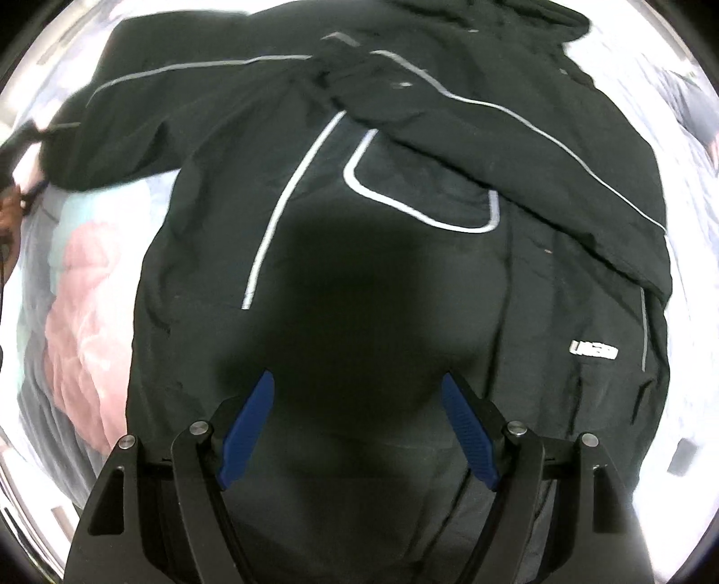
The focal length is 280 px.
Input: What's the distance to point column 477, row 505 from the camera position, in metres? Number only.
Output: 0.144
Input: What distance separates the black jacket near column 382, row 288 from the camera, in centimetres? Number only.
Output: 16.1
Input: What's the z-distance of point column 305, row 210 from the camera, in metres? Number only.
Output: 0.162
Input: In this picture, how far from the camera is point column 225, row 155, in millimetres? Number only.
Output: 151
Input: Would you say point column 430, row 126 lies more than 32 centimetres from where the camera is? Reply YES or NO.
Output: NO
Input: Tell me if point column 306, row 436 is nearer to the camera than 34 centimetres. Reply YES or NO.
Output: YES
